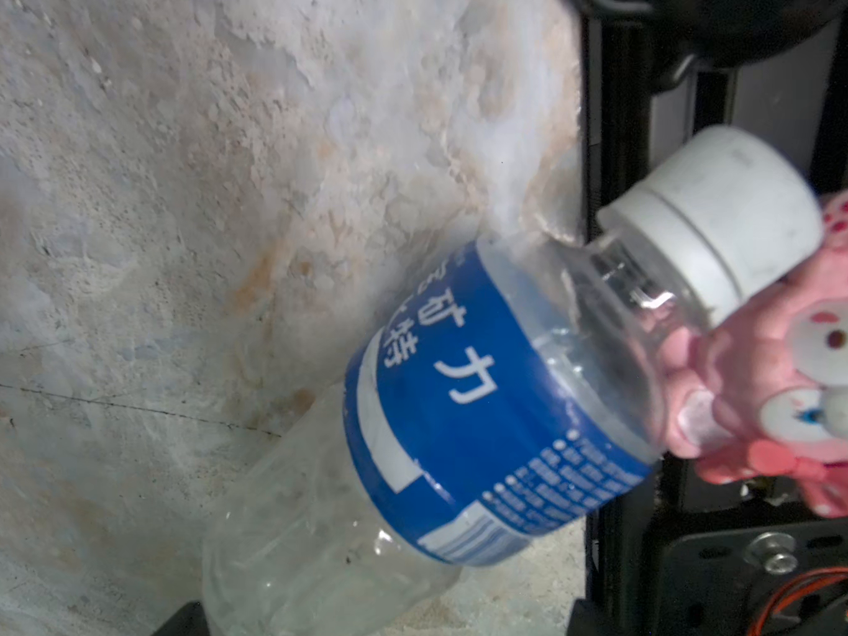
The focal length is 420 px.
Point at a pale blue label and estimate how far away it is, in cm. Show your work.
Pixel: (484, 459)
Edges: (386, 326), (548, 532)
Apparent span = √((548 − 386)² + (532 − 326)²) = 262 px
Actual span ≈ 5.5 cm
Depth = focal length × actual span ÷ apparent span = 420 × 5.5 ÷ 262 = 8.8 cm
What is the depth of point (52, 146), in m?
0.117
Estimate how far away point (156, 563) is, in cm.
20.5
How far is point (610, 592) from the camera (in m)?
0.182
